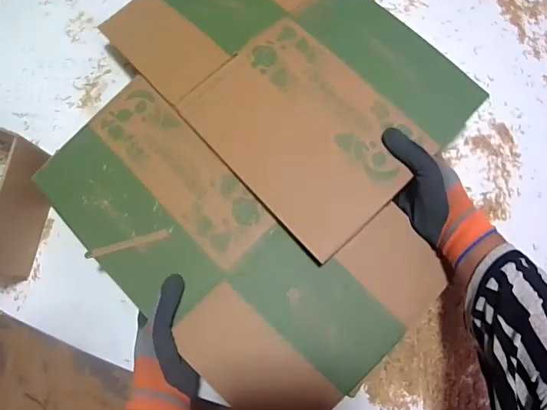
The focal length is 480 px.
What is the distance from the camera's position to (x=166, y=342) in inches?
17.93

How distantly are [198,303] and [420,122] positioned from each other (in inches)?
12.36

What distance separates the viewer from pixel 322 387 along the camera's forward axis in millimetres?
463

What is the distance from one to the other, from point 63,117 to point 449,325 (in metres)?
0.598

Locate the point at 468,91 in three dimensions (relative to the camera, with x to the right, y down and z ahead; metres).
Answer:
(0.224, -0.128, 0.500)

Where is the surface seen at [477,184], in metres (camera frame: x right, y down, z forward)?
(0.272, -0.025, 0.590)

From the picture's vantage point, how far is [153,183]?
0.521 m

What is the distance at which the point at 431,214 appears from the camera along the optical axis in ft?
1.545

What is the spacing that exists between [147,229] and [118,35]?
0.905 ft

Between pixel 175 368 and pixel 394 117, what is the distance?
35.6 cm

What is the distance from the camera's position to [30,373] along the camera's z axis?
136.0 cm

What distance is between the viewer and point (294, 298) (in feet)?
1.601

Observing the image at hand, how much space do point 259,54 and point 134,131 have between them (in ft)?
0.573

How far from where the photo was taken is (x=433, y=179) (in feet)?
1.506

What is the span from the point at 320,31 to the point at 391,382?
0.437m

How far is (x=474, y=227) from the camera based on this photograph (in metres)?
0.444

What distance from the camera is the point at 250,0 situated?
1.869ft

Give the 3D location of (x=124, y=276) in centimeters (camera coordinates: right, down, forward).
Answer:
(-16.4, 8.0, 50.3)
